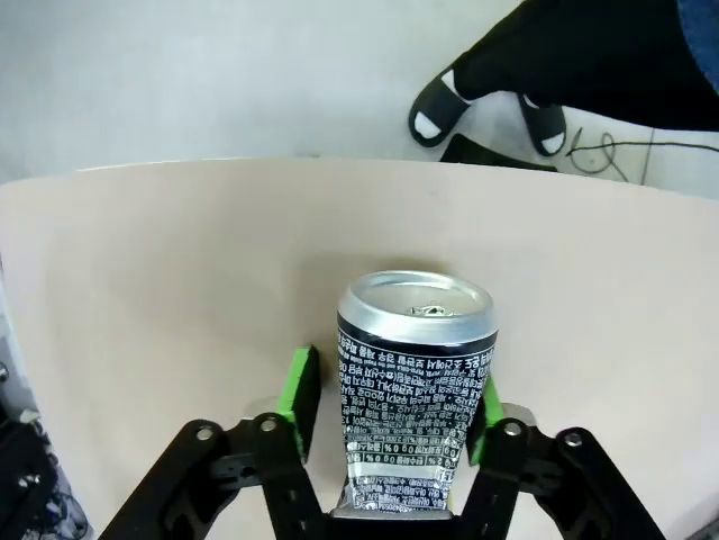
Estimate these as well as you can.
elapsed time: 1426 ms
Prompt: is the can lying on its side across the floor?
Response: no, it's not on the floor.

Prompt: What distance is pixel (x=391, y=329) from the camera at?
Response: 0.106m

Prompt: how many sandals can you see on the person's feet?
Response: there are two sandals.

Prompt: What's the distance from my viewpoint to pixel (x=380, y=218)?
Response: 0.143m

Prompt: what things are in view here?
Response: i can see a can, a black gripper with green pads, a pale table, a person's legs and sandals, and a dark cable on the floor.

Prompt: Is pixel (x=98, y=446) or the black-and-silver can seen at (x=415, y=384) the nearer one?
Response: The black-and-silver can seen at (x=415, y=384)

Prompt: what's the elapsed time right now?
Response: the elapsed time is 1426 ms.

